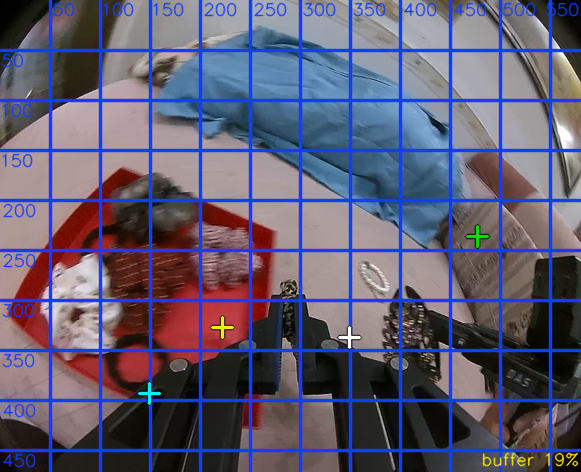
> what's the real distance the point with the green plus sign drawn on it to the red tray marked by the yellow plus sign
The point with the green plus sign drawn on it and the red tray marked by the yellow plus sign are 88.7 centimeters apart.
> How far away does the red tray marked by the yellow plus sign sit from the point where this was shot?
In this image, the depth of the red tray marked by the yellow plus sign is roughly 20.7 centimeters.
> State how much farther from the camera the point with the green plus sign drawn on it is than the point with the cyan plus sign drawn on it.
Subtracting the depth of the point with the cyan plus sign drawn on it from that of the point with the green plus sign drawn on it gives 56.9 centimeters.
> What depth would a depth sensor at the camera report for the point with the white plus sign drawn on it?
The camera sees the point with the white plus sign drawn on it at a depth of 28.2 centimeters.
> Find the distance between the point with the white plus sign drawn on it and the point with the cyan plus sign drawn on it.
The 3D distance between the point with the white plus sign drawn on it and the point with the cyan plus sign drawn on it comes to 27.8 centimeters.
